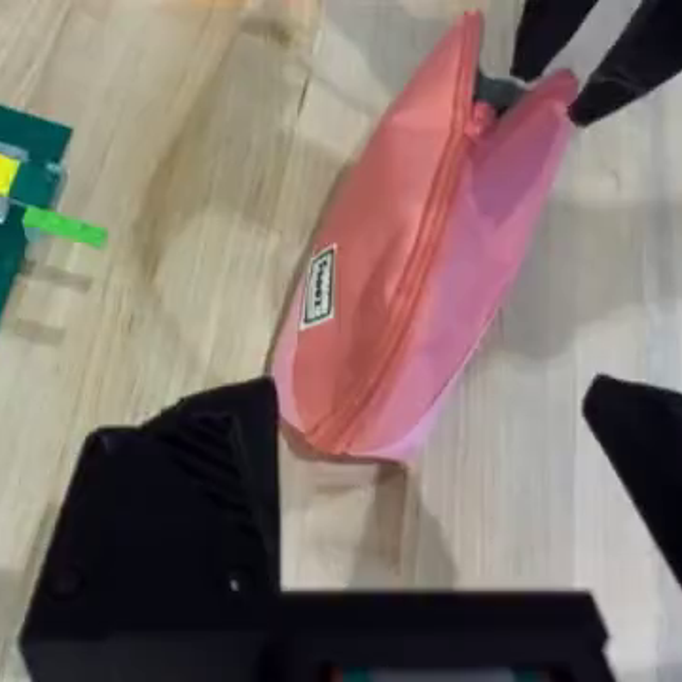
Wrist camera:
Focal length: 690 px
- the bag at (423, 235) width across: 0.09 m
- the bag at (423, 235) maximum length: 0.17 m
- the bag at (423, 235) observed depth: 0.27 m
